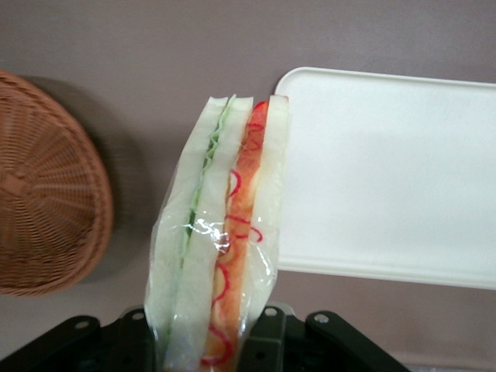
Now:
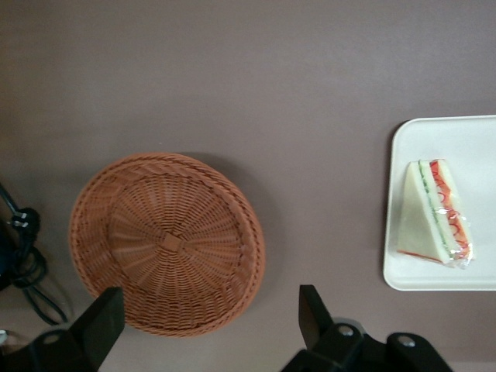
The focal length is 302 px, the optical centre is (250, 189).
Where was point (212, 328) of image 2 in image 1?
[55, 288]
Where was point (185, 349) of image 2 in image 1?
[43, 311]
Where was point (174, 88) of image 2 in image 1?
out of view
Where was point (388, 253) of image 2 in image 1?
hidden
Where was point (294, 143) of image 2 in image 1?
[163, 81]
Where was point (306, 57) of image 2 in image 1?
out of view
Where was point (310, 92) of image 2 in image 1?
[183, 18]
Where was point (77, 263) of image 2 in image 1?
out of view
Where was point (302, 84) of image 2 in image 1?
[174, 6]
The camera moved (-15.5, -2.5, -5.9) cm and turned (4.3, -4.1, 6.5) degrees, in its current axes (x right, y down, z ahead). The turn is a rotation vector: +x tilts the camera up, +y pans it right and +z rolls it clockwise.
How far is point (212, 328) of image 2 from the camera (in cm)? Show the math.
Same point in image 1: (55, 288)
Lens distortion: small
Without the rotation = (55, 288) rotated by (-4.3, 4.1, -6.5) degrees = (92, 329)
Parallax in x = 92 − 212 = -120 px
Pixels from centre = 92 − 250 = -158 px
Depth = (focal length × move right − pixels from centre × move ahead) / parallax = (302 × (-15.5) − (-158) × (-5.9)) / (-120) = (-4681 − 932.2) / (-120) = -5613.2 / (-120) = 46.8 cm
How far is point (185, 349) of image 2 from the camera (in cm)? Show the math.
Same point in image 1: (43, 311)
Lens distortion: small
Without the rotation = (43, 311) rotated by (-4.3, 4.1, -6.5) degrees = (83, 354)
Parallax in x = 83 − 185 = -102 px
Pixels from centre = 83 − 250 = -167 px
Depth = (focal length × move right − pixels from centre × move ahead) / parallax = (302 × (-15.5) − (-167) × (-5.9)) / (-102) = (-4681 − 985.3) / (-102) = -5666.3 / (-102) = 55.6 cm
